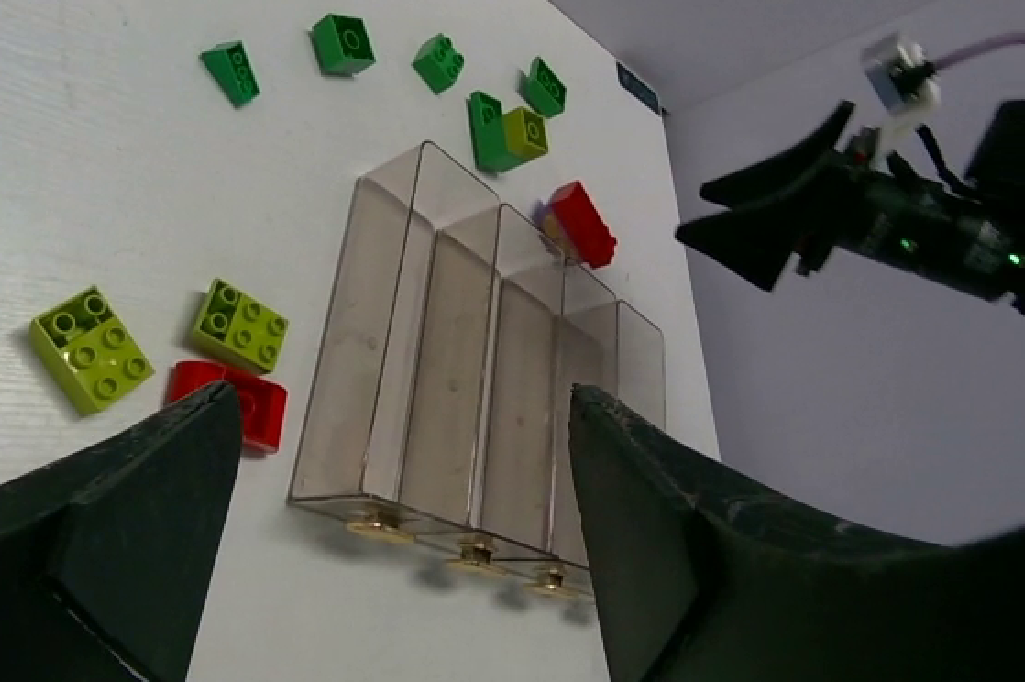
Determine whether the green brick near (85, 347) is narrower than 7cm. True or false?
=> True
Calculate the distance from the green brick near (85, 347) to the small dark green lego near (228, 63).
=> Approximately 188mm
